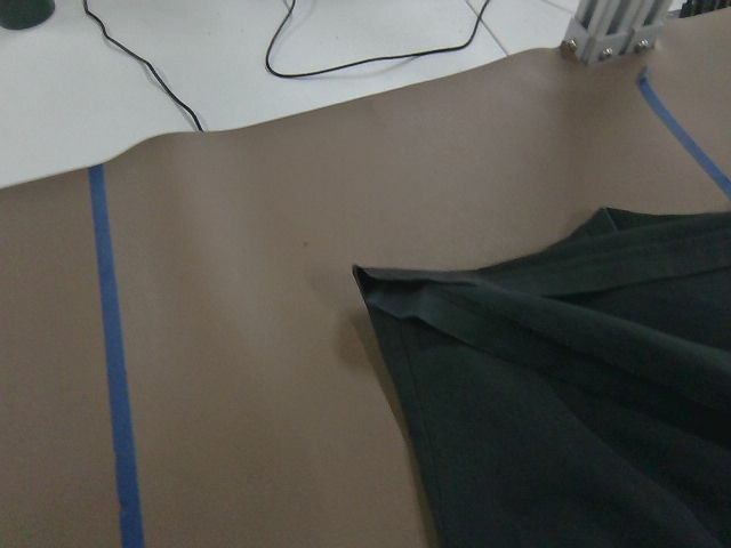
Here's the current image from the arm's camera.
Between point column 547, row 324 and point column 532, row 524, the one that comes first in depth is point column 532, row 524.
